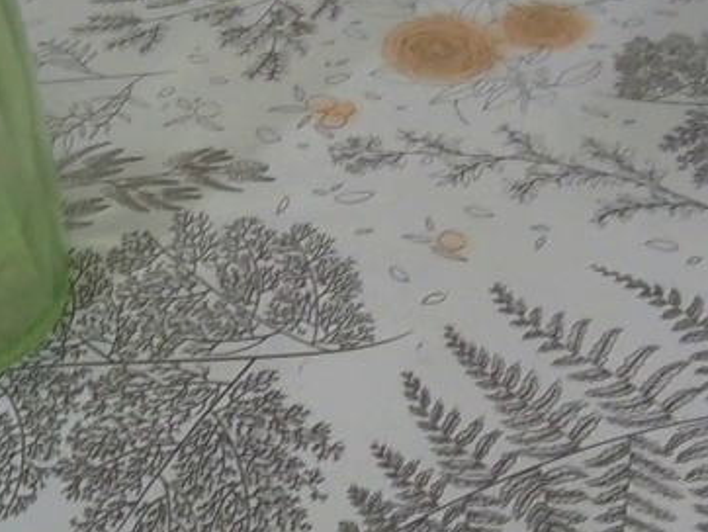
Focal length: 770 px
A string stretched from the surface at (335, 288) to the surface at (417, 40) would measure 0.120 meters.
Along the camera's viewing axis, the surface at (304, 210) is 0.224 meters out.
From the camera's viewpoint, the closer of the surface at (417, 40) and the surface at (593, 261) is the surface at (593, 261).
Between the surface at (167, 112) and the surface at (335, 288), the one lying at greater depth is the surface at (167, 112).
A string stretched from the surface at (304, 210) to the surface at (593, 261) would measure 0.083 meters.
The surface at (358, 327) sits 0.196 meters from the camera.
